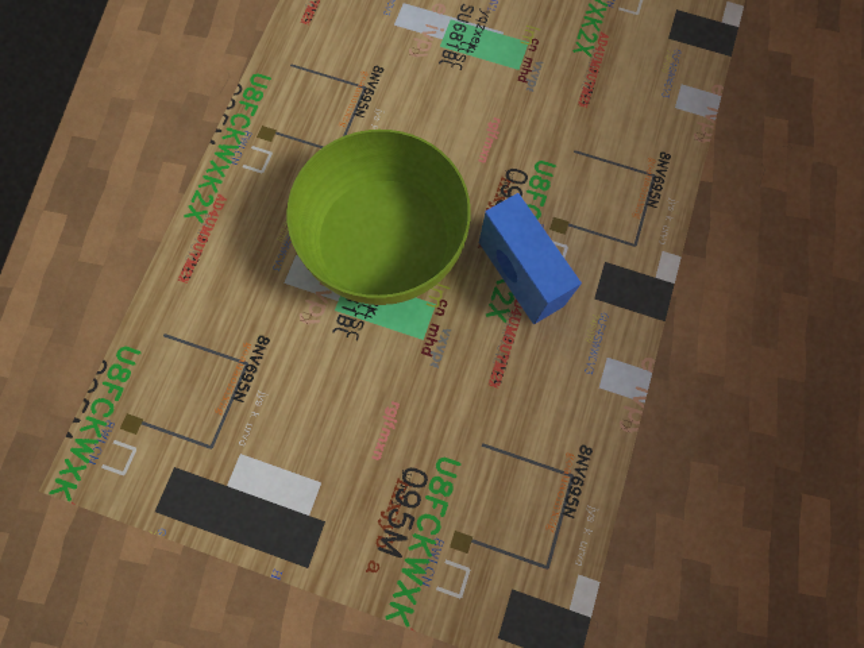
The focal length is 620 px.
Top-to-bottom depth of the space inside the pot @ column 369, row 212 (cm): 3.9 centimetres
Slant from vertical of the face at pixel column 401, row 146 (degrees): 7 deg
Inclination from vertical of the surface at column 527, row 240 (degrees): 90 deg
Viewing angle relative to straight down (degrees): 15 deg
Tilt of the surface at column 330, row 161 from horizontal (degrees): 82 deg
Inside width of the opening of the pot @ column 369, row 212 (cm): 9.9 centimetres
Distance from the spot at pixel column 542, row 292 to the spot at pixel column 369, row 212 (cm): 12.3 centimetres
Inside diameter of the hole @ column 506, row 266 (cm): 2.2 centimetres
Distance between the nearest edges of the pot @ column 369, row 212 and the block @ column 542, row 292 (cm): 0.8 centimetres
